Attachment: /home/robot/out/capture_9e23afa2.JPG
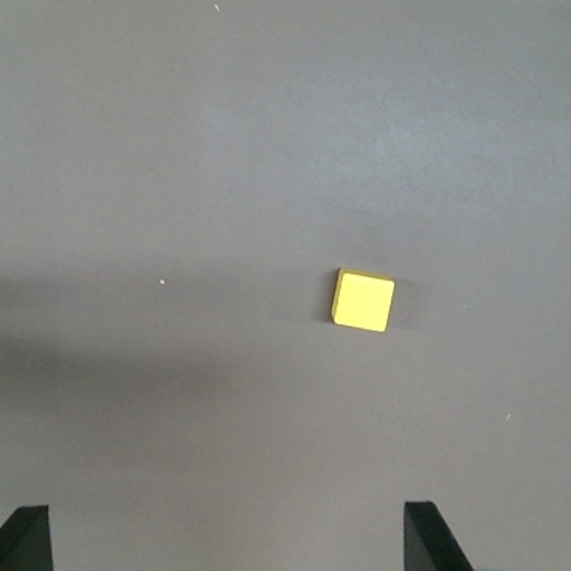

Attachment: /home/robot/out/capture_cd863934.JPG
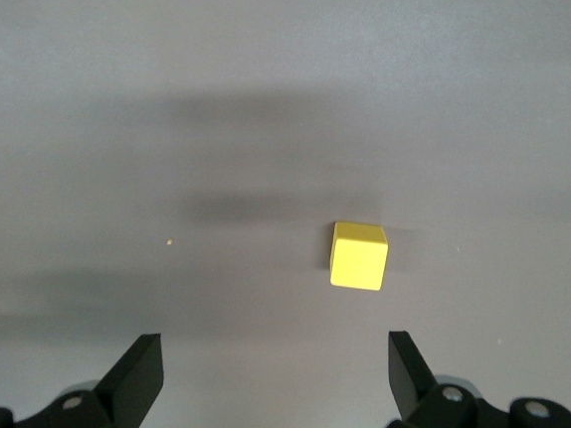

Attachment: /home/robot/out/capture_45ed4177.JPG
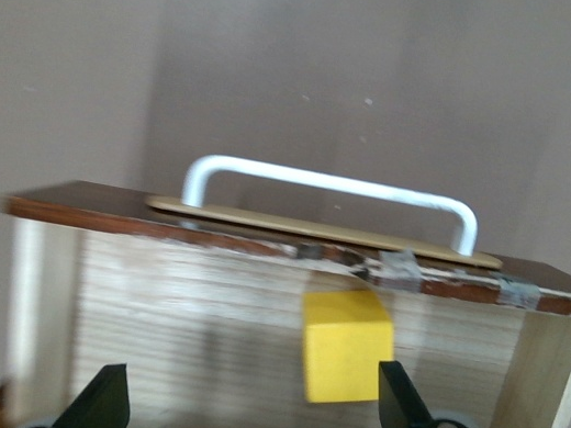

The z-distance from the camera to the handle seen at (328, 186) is 22.9cm.
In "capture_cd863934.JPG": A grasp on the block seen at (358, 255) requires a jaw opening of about 5.3cm.
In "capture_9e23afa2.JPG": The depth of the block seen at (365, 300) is 57.3cm.
